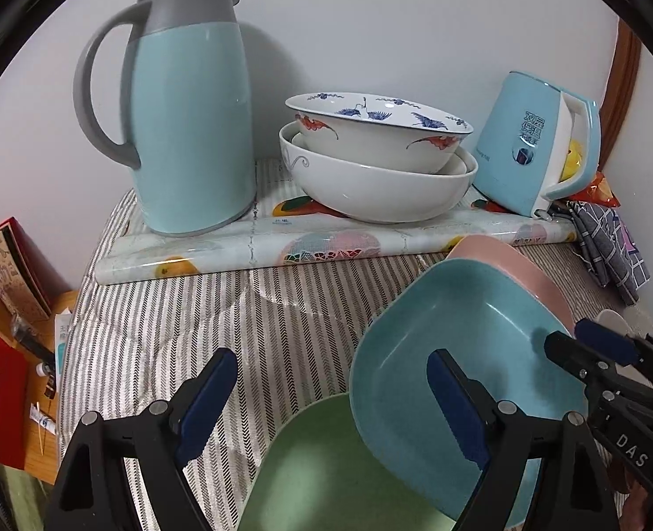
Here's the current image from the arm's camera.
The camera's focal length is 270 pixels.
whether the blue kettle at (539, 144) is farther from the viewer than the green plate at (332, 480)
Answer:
yes
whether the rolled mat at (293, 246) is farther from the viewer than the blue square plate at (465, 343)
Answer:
yes
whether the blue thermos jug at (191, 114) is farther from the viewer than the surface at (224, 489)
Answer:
yes
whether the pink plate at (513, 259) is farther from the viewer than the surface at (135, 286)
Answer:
yes
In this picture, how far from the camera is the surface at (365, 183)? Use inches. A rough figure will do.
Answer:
7 inches
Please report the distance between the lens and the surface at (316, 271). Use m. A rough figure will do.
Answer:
0.22 metres
